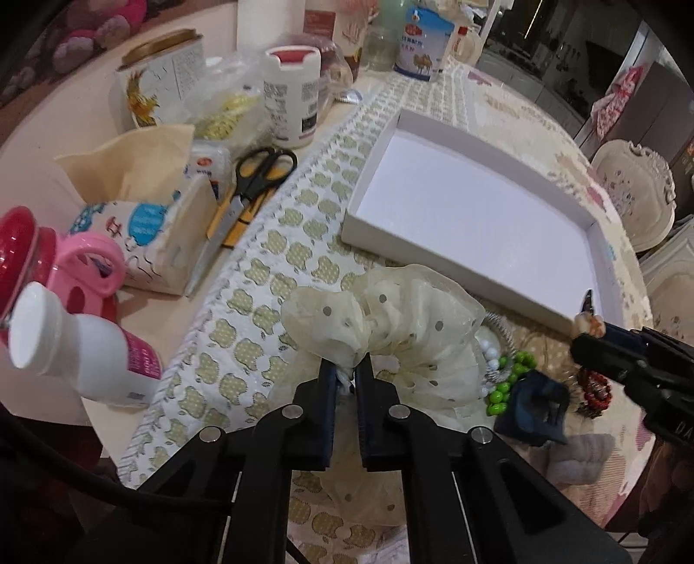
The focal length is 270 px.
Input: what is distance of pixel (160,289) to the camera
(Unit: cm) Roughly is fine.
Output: 16 cm
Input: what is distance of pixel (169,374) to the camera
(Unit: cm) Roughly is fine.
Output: 14 cm
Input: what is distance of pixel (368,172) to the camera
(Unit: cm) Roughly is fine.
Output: 21 cm
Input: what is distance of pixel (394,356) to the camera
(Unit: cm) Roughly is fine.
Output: 12 cm
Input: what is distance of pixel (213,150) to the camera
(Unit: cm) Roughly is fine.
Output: 18 cm
